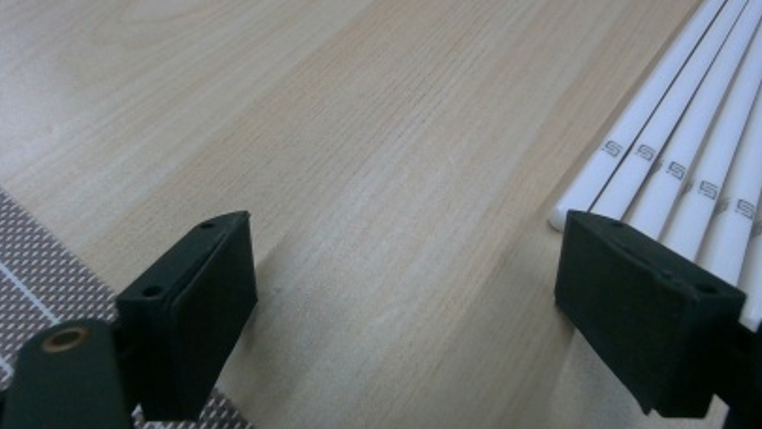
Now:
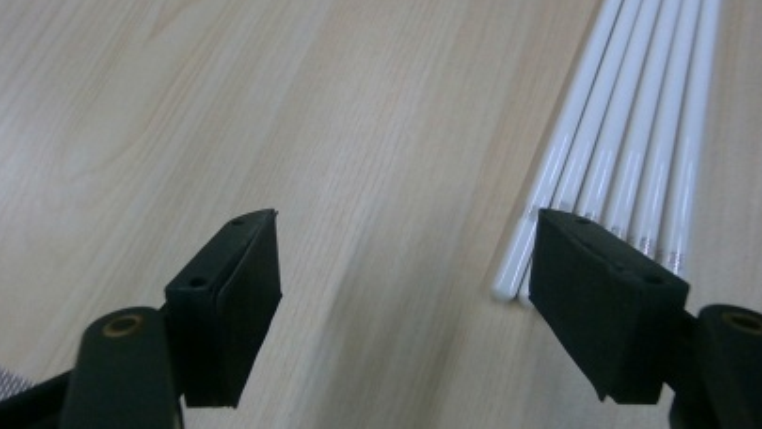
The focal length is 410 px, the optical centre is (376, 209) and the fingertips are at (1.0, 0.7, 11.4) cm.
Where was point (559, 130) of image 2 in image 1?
[646, 91]
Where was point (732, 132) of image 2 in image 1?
out of view
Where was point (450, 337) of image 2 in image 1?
[487, 262]
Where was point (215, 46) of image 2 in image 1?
out of view
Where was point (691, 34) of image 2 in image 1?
out of view
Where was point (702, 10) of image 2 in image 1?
out of view
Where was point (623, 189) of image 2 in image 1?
[719, 148]
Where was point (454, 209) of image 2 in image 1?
[518, 136]
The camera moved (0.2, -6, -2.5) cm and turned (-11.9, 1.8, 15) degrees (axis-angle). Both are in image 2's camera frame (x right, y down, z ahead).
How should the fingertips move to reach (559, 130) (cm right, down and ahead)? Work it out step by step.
In image 1: (646, 91)
Lens distortion: small
Corrected for the turn = (646, 91) rotated by (11.9, -1.8, -15) degrees = (601, -77)
Shift in y = -77 - 130 = -207 px
Pixels from centre = -77 - 209 = -286 px
Depth = (focal length * move down - pixels from centre * move ahead) / shift = (410 * (-6) - (-286) * (-2.5)) / (-207) = (-2460 - 715) / (-207) = -3175 / (-207) = 15.3 cm
Right of the camera = (x - centre x) * depth / focal length = (559 - 376) * 15.3 / 410 = 6.8 cm
Down from the camera = (y - centre y) * depth / focal length = (130 - 209) * 15.3 / 410 = -2.9 cm
From the fingertips = (right, down, depth) - fingertips = (6.8, -2.9, 15.3) - (1.0, 0.7, 11.4) = (5.8, -3.6, 3.9) cm
Between the fingers? no
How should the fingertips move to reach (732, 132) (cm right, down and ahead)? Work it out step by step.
In image 1: out of view, so can't triangulate
Depth ≈ 14.8 cm
Right of the camera ≈ 13.0 cm
Down from the camera ≈ -2.8 cm
From the fingertips = (right, down, depth) - fingertips = (13.0, -2.8, 14.8) - (1.0, 0.7, 11.4) = (12.0, -3.5, 3.4) cm
Between the fingers? no
